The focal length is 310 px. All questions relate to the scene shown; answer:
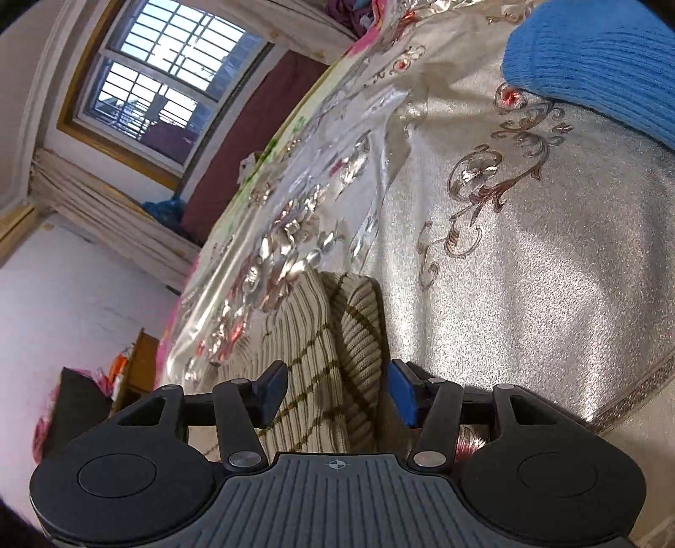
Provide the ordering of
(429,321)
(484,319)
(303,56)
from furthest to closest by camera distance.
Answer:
(303,56) > (429,321) > (484,319)

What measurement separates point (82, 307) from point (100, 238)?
0.65 meters

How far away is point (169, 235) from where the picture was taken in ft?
7.22

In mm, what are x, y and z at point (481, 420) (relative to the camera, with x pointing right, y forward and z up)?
(42, 82, -38)

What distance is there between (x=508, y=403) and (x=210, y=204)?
94.45 inches

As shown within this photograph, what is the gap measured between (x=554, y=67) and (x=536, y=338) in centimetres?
15.7

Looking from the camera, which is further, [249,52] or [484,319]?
[249,52]

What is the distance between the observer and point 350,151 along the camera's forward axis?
13.54 inches

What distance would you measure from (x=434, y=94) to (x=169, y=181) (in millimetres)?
2542

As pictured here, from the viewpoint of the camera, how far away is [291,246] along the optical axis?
0.37 m

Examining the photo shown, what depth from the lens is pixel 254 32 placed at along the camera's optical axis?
1410mm

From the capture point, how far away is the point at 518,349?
0.10m

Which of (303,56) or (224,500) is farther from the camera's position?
(303,56)

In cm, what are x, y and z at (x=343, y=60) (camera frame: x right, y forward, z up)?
(1.4, 81.0, 74.0)

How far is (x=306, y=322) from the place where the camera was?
8.56 inches

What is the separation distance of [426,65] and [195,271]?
1.24 meters

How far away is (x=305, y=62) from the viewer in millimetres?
1541

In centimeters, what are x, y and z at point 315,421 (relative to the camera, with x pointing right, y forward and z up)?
(-1.2, 15.8, -6.8)

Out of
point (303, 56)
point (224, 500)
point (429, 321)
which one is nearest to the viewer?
point (224, 500)

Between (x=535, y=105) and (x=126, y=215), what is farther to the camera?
(x=126, y=215)

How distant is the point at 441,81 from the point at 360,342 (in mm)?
255

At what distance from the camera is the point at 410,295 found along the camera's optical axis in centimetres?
16.9

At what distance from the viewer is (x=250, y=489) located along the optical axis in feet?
0.15
